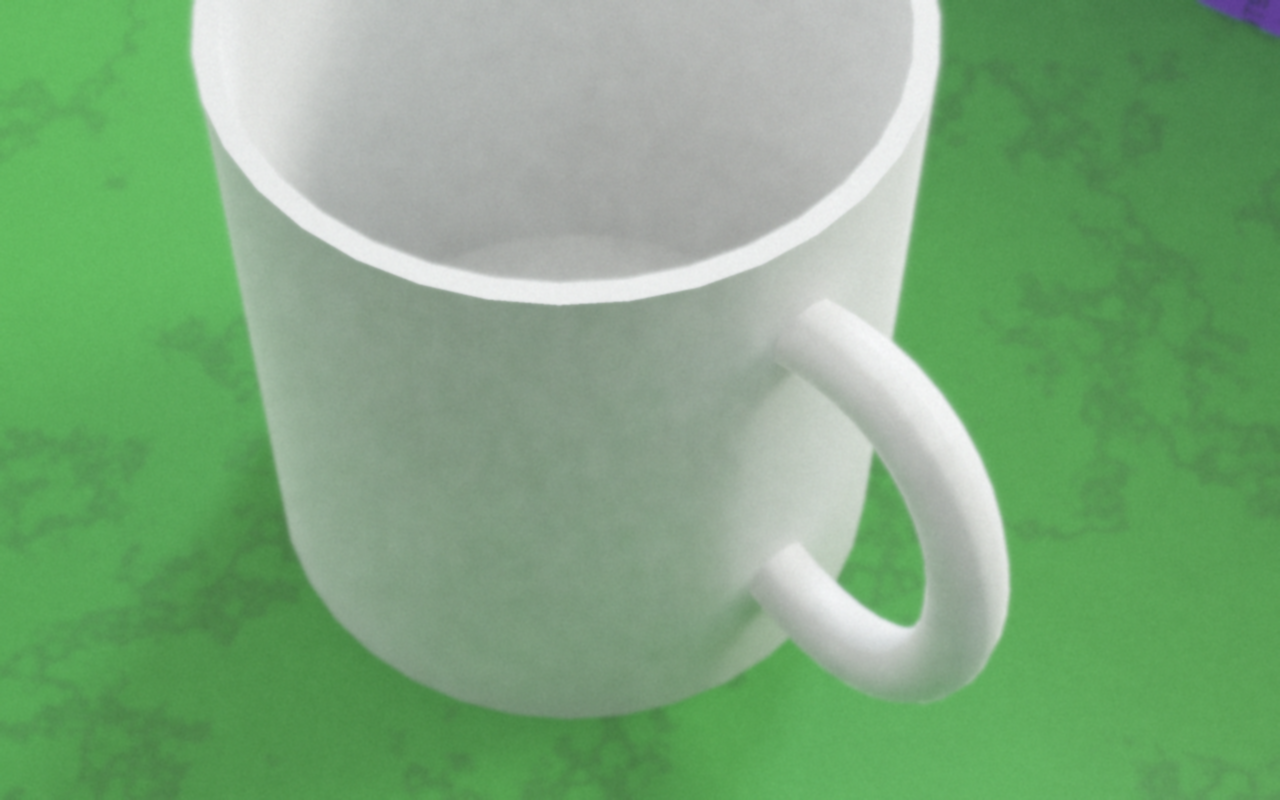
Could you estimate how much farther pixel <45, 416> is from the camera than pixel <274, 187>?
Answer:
Looks like 10.0 centimeters.
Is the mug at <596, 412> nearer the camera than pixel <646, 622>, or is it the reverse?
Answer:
The mug at <596, 412> is closer.
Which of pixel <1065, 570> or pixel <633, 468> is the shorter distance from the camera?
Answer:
That would be pixel <633, 468>.
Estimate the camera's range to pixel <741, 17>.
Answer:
Roughly 33.3 centimeters from the viewpoint.
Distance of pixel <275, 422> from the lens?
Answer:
The depth is 31.8 centimeters.
